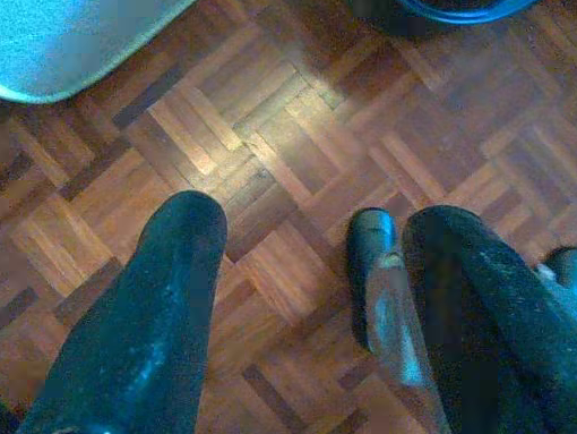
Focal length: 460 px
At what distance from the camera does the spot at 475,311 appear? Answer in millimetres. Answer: 70
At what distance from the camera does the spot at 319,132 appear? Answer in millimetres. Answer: 647
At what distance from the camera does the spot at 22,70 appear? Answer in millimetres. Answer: 497
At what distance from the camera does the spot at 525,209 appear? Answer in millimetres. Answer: 655
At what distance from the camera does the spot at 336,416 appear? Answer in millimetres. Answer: 669
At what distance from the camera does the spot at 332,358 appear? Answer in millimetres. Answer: 665
